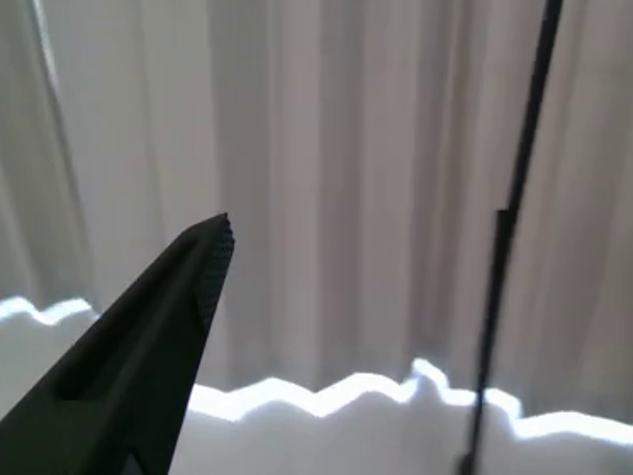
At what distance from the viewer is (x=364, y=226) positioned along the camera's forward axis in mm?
1412

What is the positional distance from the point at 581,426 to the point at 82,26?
1.53m

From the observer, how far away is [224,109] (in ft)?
4.41

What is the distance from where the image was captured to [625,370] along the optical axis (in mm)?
1435

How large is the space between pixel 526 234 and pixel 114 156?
3.457 ft

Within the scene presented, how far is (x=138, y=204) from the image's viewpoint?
1.54 m

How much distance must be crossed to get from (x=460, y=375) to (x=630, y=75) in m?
0.85

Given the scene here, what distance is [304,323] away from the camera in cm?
157.4

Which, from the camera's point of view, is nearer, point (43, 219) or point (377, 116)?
point (377, 116)

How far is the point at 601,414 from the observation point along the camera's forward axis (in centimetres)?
134.0

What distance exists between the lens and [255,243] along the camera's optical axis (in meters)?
1.51

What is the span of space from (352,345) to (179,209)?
0.60m

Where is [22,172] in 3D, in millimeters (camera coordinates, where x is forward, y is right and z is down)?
(1586, -767, -172)

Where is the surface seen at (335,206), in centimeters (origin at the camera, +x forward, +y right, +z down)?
(140.0, 5.1, -7.8)

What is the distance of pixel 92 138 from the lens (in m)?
1.47

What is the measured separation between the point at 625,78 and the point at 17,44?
1.39m

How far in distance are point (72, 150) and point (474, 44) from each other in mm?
1031

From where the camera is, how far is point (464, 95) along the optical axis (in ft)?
3.91

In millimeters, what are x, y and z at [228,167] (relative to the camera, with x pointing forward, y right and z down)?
(1418, -211, -173)
